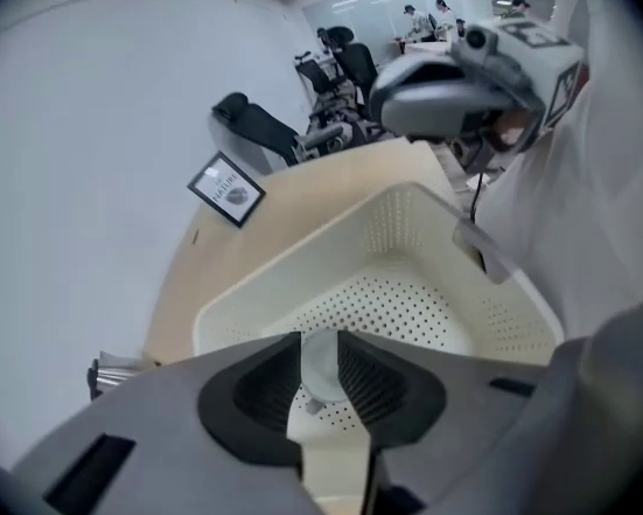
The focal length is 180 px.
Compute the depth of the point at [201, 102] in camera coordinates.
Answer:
about 69.9 centimeters
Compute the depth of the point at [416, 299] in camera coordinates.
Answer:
about 27.1 centimeters
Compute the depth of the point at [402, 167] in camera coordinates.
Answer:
about 41.5 centimeters
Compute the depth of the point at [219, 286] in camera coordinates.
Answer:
about 45.6 centimeters
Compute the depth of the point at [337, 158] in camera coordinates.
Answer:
about 52.9 centimeters
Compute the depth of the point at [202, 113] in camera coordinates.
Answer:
about 72.4 centimeters
